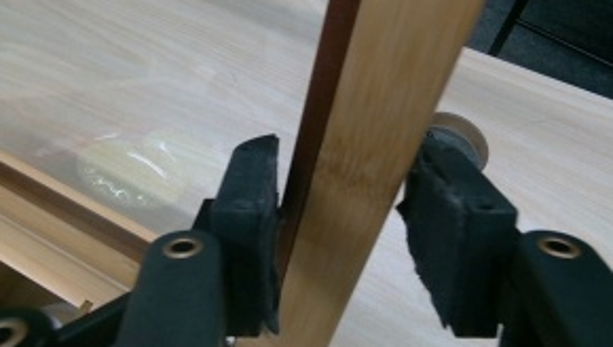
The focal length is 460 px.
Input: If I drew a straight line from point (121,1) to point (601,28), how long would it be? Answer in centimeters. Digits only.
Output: 129.3
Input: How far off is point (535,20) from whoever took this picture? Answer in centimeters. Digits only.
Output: 120.9
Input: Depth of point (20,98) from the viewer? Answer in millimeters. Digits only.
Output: 288
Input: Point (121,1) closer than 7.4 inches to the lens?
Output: no
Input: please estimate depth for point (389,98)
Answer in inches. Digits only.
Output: 2.8
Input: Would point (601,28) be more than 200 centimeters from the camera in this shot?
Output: no
